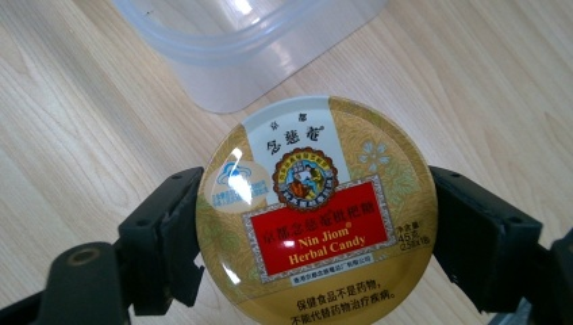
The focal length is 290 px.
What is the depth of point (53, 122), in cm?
18.7
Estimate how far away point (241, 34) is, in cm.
21.0
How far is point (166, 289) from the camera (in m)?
0.068
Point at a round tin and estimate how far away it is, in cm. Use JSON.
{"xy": [316, 202], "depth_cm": 7.9}
